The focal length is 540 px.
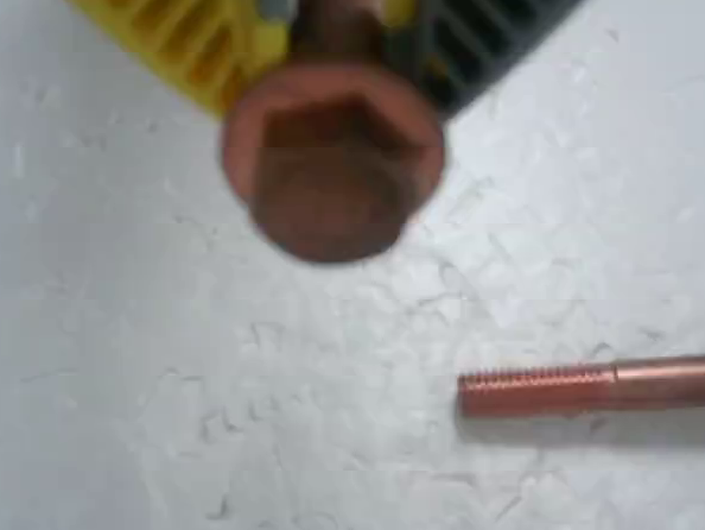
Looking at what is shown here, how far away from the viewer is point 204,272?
9.06 inches

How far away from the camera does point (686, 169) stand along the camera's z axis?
0.684ft

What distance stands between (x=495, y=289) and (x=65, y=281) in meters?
0.185

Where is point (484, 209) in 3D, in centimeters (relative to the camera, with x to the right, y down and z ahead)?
(5.3, -2.2, 21.6)

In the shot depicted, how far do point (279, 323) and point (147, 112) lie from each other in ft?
0.334

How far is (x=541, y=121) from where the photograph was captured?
0.204m

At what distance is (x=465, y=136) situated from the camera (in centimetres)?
20.7

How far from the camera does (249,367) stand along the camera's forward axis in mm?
242

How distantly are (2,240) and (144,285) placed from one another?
6.4 cm

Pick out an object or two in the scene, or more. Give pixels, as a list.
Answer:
- copper bolt (332, 165)

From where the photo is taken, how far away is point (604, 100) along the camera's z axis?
0.201 meters

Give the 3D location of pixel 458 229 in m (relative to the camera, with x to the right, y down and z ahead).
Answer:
(0.043, -0.014, 0.219)

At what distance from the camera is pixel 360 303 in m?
0.231

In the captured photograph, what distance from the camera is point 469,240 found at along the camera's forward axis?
0.220 metres

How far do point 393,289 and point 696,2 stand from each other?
0.500ft
